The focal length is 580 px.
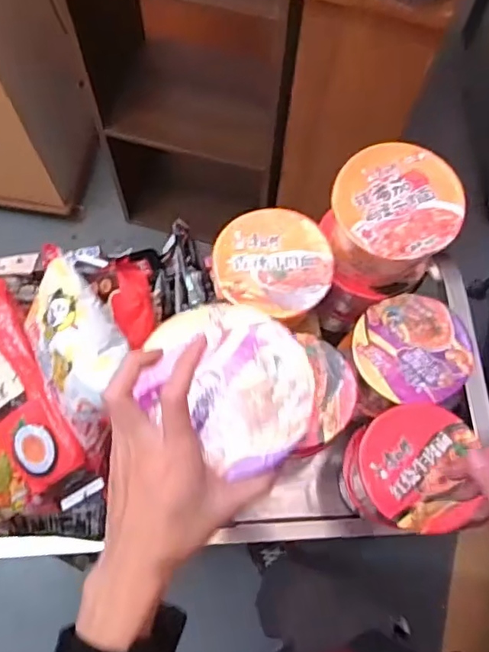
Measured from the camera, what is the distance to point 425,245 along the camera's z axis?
1.925 feet

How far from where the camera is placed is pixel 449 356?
658 mm

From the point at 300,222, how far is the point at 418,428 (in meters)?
0.259

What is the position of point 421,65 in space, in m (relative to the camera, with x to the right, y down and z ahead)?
(0.248, -0.366, 0.850)

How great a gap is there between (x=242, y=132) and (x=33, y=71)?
0.519 metres

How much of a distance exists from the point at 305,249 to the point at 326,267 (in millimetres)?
30

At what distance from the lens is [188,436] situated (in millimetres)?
370

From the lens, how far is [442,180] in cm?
61.4

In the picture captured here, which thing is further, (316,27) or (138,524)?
(316,27)

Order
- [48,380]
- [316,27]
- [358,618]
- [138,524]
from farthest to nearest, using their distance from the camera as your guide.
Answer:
[358,618] > [316,27] > [48,380] > [138,524]

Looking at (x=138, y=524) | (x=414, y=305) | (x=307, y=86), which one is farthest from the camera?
(x=307, y=86)

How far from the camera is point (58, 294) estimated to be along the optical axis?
0.557m

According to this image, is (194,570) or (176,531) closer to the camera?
(176,531)

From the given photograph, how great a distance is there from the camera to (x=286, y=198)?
121.7cm

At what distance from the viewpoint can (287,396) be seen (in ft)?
1.393

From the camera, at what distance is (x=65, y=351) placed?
0.549 m

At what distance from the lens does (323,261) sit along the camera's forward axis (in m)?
0.654

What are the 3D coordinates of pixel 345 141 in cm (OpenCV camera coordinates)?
(17.5, -32.2, 104.7)

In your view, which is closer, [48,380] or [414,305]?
[48,380]

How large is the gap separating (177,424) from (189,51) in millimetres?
1206

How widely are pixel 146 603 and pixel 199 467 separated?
0.293 feet

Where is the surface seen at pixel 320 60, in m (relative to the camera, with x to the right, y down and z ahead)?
(0.117, -0.411, 0.931)

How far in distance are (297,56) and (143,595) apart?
2.794ft
